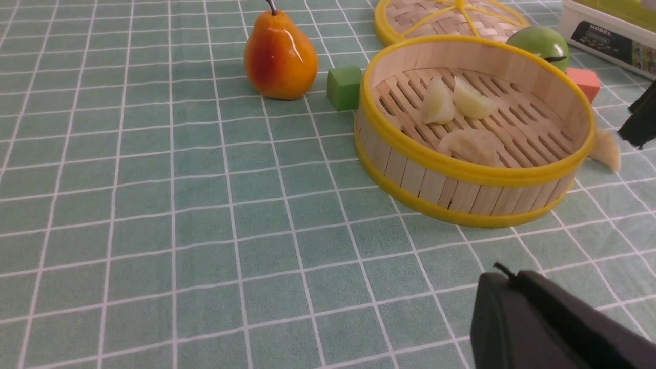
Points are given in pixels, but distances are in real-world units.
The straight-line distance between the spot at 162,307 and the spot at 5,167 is 219mm.
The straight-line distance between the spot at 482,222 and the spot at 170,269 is 267mm.
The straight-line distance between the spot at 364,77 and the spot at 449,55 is 133mm.
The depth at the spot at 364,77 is 456mm.
